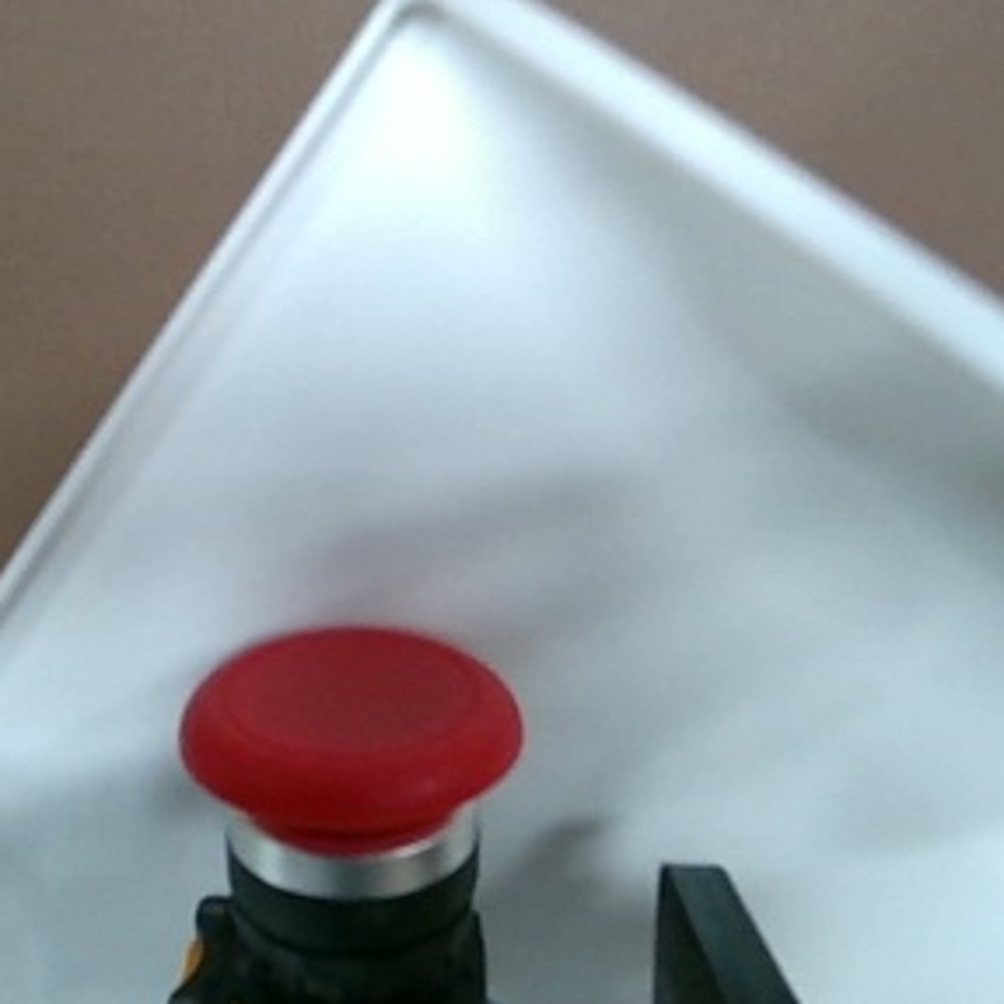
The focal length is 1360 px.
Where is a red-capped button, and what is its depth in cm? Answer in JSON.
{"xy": [344, 736], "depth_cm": 15.3}
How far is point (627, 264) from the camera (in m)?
0.162
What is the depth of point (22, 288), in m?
0.317
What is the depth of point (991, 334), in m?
0.302
